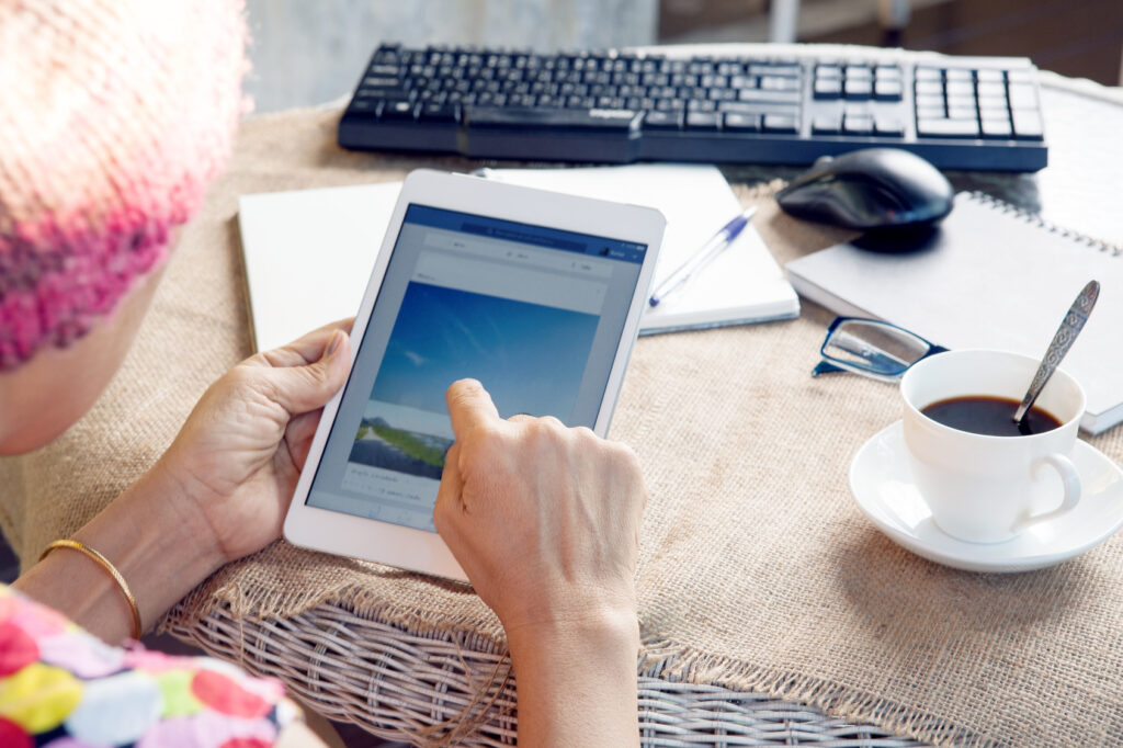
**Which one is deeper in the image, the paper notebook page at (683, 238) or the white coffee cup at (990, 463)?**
The paper notebook page.

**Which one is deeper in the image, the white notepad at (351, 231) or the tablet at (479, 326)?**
The white notepad.

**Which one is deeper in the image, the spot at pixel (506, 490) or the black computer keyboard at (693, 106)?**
The black computer keyboard at (693, 106).

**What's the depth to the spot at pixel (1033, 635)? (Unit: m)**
~0.616 m.

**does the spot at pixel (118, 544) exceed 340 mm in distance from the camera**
Yes.

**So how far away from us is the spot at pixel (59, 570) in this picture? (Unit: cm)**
~66.9 cm.

